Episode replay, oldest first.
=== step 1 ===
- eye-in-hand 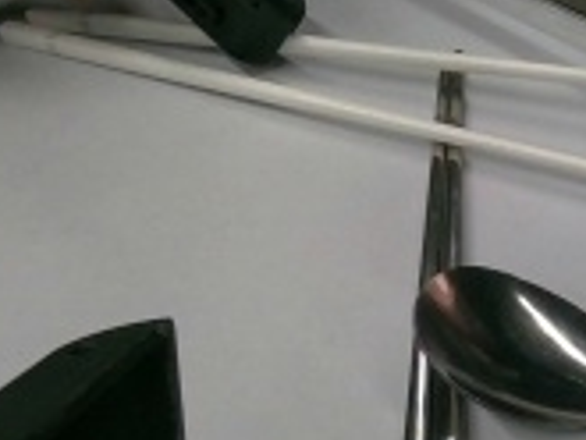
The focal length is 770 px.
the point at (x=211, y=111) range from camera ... 26.4 centimeters.
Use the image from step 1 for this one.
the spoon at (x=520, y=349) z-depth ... 14.8 centimeters.
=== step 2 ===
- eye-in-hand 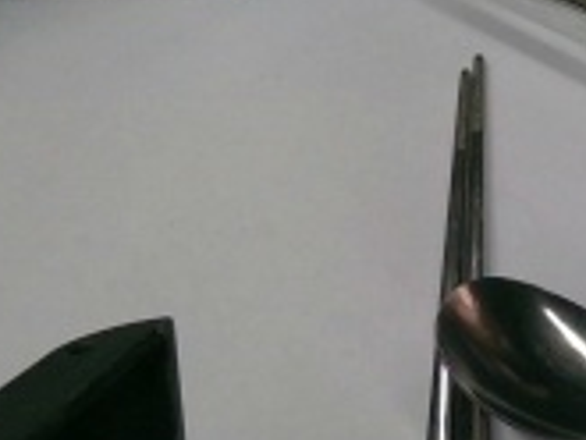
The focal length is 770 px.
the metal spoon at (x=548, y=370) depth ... 14.0 centimeters.
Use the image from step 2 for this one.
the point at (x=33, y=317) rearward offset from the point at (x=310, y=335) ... 3.1 centimeters.
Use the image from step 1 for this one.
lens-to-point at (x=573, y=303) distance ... 17.0 centimeters.
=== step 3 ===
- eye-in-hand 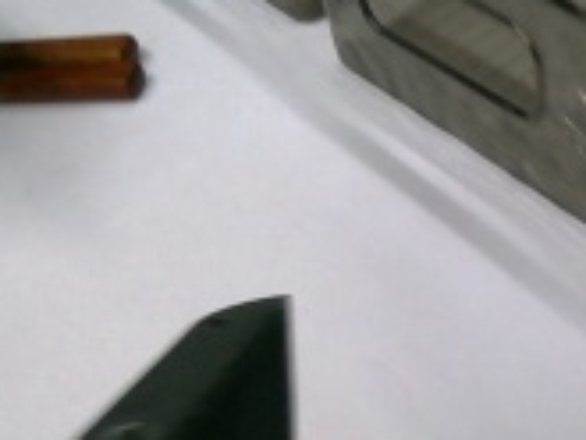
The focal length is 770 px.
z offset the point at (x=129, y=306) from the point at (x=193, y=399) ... 18.6 centimeters.
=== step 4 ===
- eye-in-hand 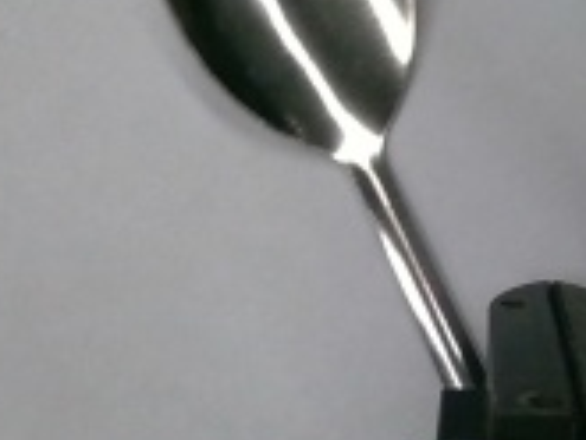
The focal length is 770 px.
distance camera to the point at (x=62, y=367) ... 12.6 centimeters.
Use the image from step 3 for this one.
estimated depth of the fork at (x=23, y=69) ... 35.1 centimeters.
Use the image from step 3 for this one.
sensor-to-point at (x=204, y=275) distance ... 26.1 centimeters.
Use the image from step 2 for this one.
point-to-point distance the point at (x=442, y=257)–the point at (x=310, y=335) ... 3.7 centimeters.
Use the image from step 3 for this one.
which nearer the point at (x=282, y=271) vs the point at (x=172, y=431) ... The point at (x=172, y=431).
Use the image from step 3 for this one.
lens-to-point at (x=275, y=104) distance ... 31.0 centimeters.
